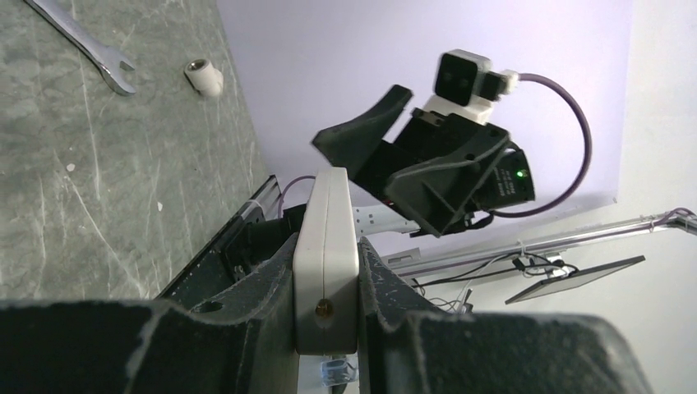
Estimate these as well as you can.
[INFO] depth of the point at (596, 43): 74.5 cm
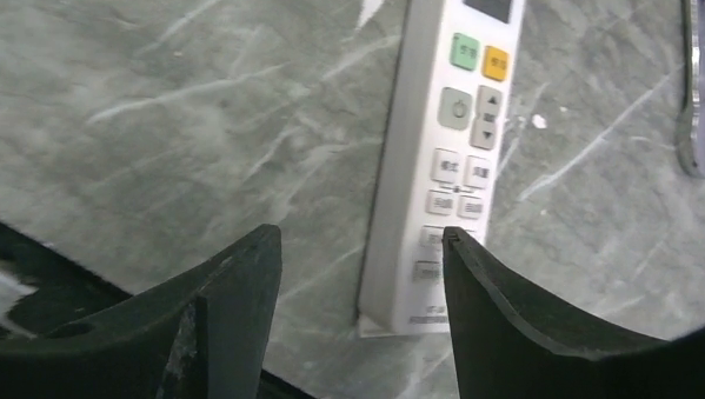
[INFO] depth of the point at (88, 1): 12.4 cm
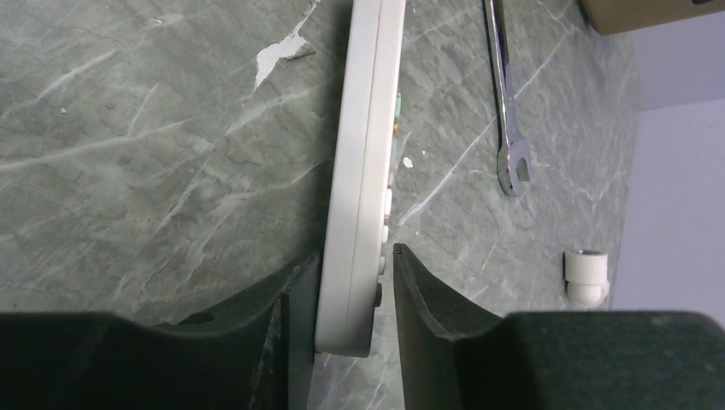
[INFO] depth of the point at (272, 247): 13.8 cm
